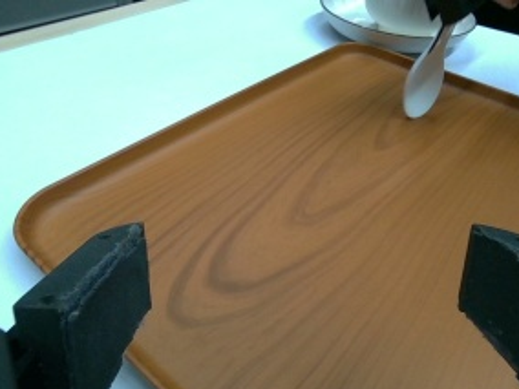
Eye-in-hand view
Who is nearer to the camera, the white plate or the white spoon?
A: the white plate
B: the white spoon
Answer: B
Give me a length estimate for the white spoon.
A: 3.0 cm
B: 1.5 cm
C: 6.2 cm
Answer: C
